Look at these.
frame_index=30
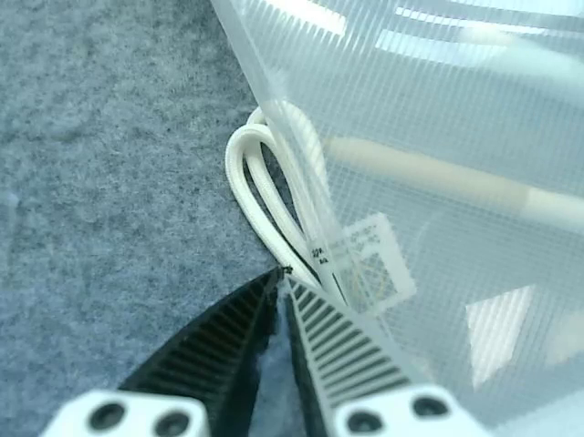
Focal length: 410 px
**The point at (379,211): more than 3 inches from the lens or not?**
Yes.

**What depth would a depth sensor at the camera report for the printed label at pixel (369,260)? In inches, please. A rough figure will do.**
Around 5 inches.

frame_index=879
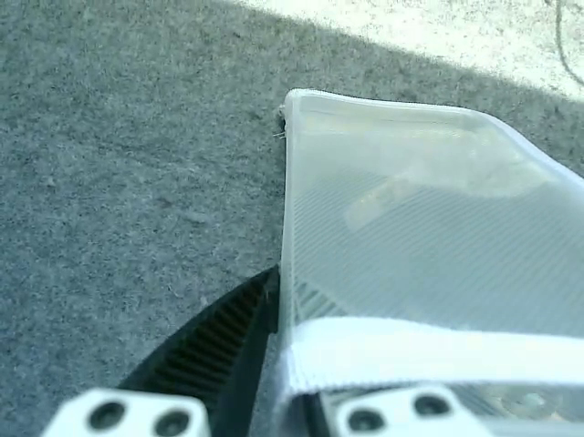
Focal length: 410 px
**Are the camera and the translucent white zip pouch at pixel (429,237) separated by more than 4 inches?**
Yes.

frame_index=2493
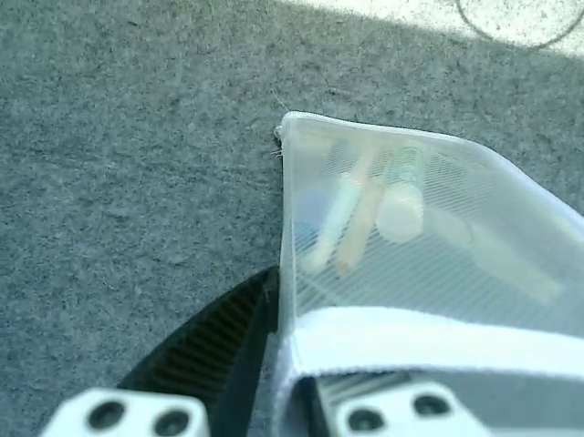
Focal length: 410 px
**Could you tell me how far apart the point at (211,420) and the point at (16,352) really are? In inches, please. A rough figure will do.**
Around 10 inches.

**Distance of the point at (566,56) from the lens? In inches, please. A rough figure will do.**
Around 11 inches.

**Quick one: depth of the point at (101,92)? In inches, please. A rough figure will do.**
Around 10 inches.

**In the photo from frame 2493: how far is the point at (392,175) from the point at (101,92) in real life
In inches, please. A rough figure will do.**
Around 8 inches.

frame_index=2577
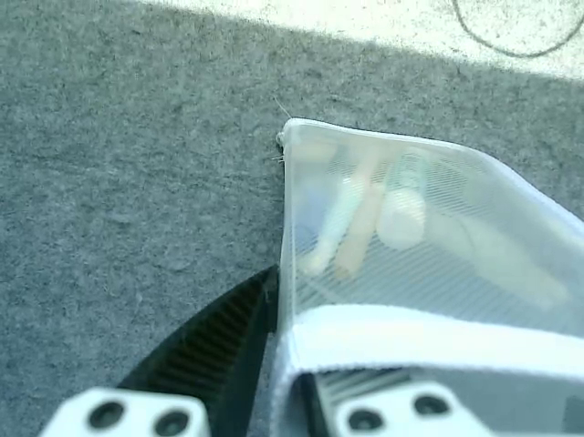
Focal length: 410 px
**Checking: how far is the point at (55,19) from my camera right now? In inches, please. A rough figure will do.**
Around 10 inches.

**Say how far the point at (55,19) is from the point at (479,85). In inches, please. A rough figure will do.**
Around 11 inches.

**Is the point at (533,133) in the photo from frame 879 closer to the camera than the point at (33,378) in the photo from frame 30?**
No.

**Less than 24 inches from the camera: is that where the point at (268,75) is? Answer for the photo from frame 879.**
Yes.

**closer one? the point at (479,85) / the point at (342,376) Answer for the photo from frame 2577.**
The point at (342,376).

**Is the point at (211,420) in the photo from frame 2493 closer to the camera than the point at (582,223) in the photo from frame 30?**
Yes.

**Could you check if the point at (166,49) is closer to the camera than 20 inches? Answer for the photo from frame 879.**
Yes.

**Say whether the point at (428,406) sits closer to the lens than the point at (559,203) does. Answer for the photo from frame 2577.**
Yes.

